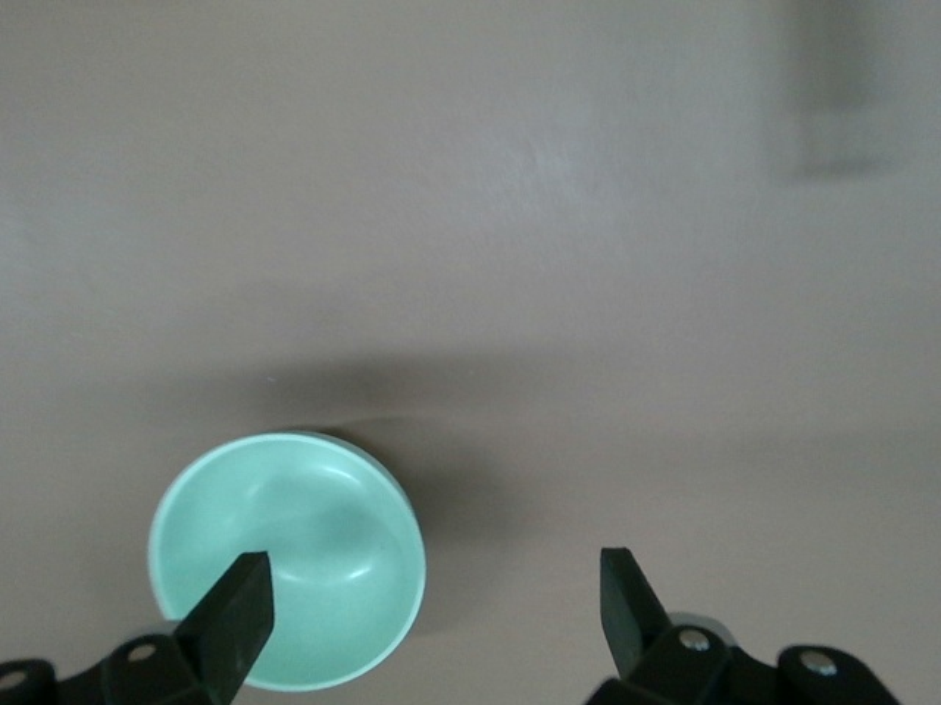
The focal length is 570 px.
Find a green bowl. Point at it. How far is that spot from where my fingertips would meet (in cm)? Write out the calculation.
Where the fingertips would meet: pixel (436, 561), depth ~ 16.4 cm
Green bowl: pixel (305, 498), depth ~ 31.4 cm
Forward = object depth - fingertip depth = 31.4 - 16.4 = 15.0 cm
Right of the fingertips ~ -8.3 cm
Down from the fingertips ~ 2.0 cm
Straight-line distance = sqrt(forward**2 + right**2 + down**2) = sqrt(15.0**2 + (-8.3)**2 + 2.0**2) = 17.3 cm
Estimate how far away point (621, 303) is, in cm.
30.3
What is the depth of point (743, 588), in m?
0.33
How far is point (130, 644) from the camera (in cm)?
10.4
